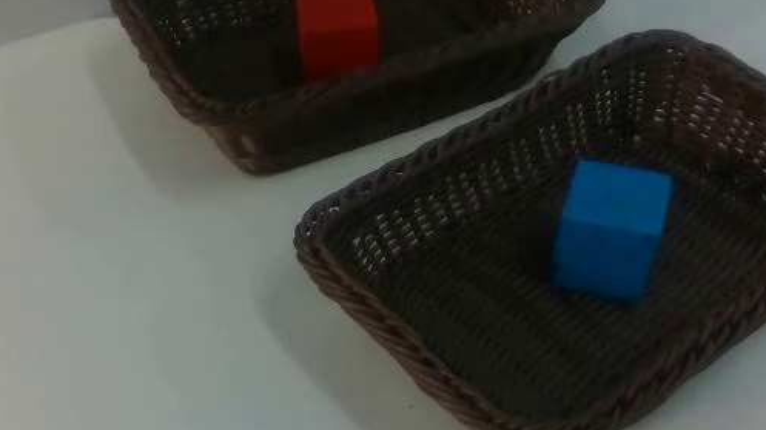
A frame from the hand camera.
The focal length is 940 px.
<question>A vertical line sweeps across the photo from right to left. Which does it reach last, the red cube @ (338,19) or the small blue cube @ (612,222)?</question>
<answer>The red cube</answer>
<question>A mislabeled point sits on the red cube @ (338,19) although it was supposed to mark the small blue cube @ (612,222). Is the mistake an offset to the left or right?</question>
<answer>Left</answer>
